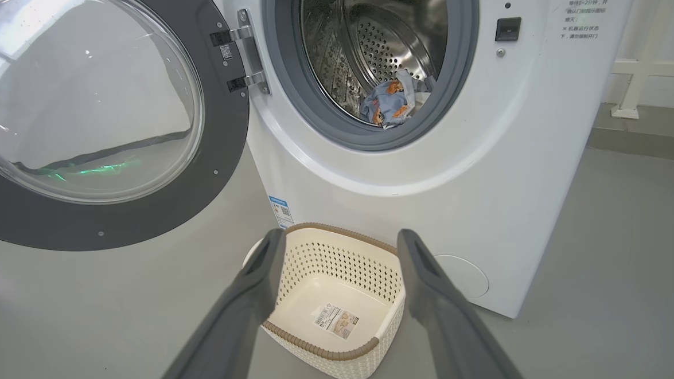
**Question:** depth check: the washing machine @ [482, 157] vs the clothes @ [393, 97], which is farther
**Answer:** The clothes.

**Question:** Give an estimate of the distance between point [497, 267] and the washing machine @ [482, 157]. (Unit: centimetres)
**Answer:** Approx. 19 cm.

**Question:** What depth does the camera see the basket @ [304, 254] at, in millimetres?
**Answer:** Approx. 605 mm.

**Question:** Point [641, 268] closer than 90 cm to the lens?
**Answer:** Yep.

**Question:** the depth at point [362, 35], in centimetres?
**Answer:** Approx. 68 cm.

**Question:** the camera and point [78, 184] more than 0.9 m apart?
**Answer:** Nope.

